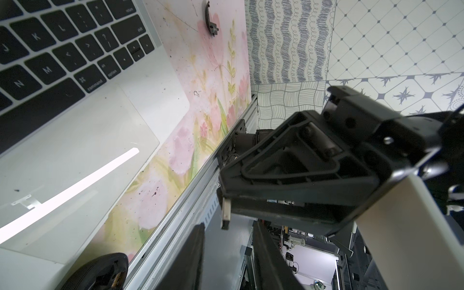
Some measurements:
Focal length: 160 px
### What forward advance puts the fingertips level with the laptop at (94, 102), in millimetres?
87

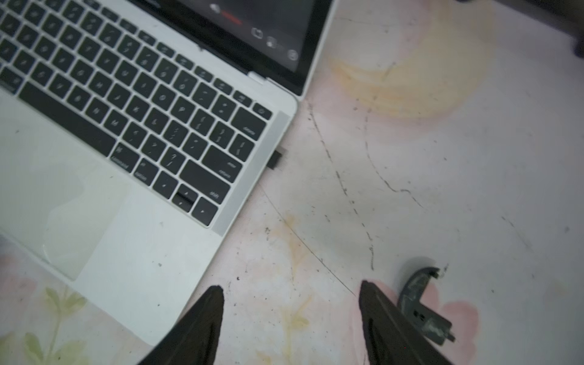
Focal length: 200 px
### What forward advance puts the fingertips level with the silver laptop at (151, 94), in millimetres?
117

